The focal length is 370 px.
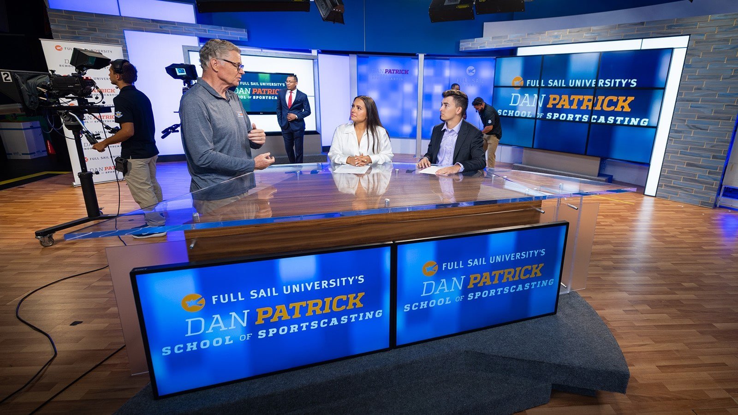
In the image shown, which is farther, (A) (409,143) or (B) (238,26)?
(A) (409,143)

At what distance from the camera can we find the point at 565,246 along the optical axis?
185cm

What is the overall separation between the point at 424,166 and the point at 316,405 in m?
1.56

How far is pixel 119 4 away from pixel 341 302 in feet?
25.7

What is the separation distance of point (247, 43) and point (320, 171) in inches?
259

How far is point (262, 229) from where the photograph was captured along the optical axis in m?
1.45

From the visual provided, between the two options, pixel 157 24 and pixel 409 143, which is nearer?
pixel 157 24

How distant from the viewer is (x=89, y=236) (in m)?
1.12

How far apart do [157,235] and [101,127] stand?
17.5 ft

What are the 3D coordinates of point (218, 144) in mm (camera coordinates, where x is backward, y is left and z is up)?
(-2076, 835, 350)

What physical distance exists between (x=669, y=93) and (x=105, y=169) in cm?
887

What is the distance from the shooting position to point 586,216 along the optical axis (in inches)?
84.5

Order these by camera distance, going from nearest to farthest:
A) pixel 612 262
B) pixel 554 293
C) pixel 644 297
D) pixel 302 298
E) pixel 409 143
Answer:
pixel 302 298, pixel 554 293, pixel 644 297, pixel 612 262, pixel 409 143

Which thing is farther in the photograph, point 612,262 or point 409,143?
point 409,143

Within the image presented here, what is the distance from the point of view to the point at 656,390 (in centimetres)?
191

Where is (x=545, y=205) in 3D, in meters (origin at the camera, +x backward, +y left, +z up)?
(-1.99, -0.94, 0.01)

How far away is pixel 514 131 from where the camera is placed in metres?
7.65

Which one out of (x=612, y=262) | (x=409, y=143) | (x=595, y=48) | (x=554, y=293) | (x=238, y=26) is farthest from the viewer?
(x=409, y=143)

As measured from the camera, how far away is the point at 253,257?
1346 mm

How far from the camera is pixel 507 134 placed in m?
7.80

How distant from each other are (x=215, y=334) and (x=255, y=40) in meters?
7.57

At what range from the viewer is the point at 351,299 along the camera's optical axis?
1525mm

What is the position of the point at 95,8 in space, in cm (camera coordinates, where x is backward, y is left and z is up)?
(-653, 479, 348)
